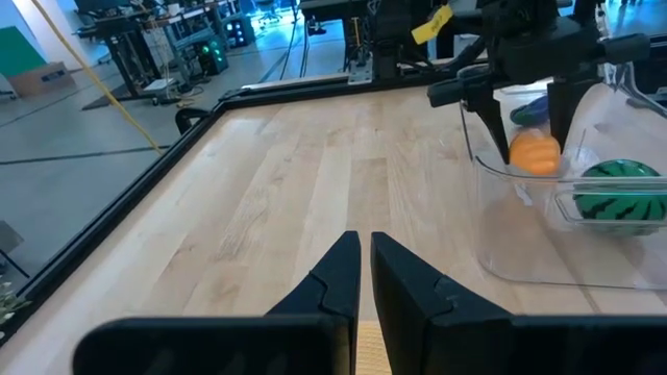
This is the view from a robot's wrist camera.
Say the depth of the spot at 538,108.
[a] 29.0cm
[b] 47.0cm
[b]
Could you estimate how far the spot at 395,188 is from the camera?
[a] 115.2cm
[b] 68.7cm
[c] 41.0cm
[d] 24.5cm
[c]
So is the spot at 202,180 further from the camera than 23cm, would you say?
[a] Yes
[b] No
[a]
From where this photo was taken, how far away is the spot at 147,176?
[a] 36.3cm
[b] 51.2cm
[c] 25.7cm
[b]
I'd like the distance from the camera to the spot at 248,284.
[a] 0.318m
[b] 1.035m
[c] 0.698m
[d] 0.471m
[a]
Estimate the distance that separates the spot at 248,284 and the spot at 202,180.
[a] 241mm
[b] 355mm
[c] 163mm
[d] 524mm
[a]
